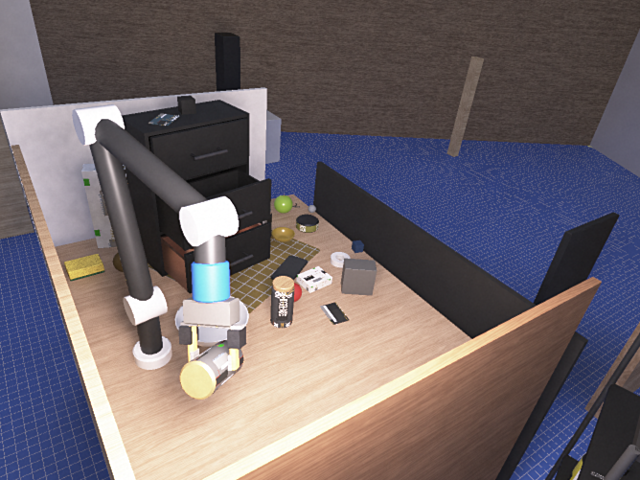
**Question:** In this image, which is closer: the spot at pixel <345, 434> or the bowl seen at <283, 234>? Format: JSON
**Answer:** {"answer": "spot at pixel <345, 434>"}

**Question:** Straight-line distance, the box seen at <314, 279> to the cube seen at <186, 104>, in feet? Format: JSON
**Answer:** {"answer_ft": 2.1}

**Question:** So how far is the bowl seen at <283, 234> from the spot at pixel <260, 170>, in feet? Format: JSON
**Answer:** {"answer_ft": 1.9}

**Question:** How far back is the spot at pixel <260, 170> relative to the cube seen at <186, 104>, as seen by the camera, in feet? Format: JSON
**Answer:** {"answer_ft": 2.7}

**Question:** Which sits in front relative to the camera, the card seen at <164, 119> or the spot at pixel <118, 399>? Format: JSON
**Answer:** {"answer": "spot at pixel <118, 399>"}

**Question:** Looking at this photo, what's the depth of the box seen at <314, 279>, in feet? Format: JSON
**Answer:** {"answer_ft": 4.7}

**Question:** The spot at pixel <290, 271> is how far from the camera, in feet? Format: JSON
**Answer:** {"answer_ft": 4.8}

